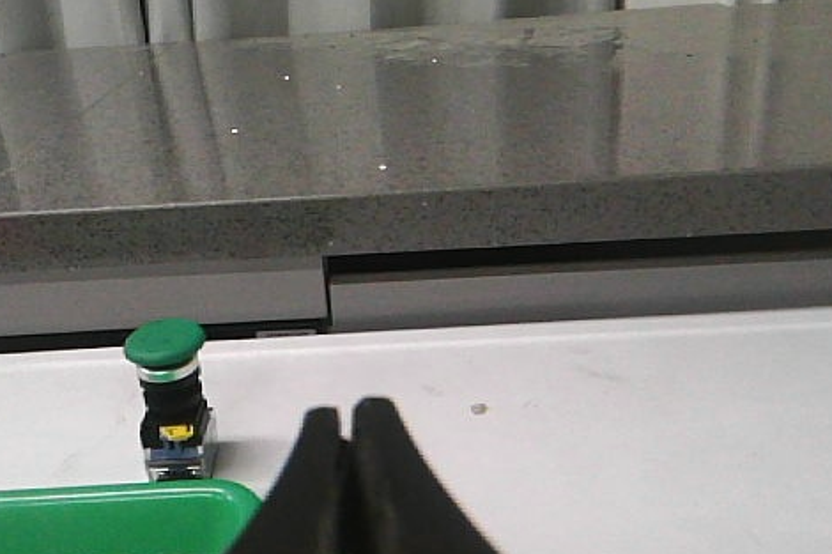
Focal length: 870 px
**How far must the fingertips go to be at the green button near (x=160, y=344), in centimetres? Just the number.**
30.7

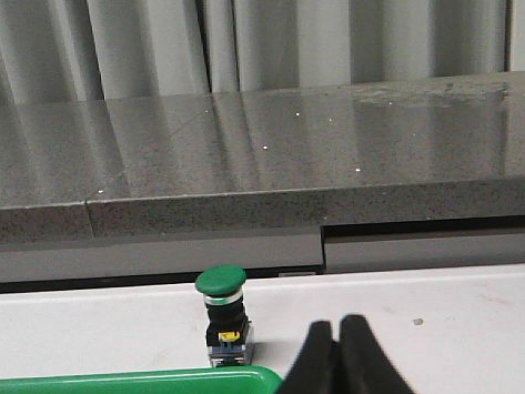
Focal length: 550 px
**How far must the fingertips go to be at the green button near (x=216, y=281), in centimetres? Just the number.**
31.0

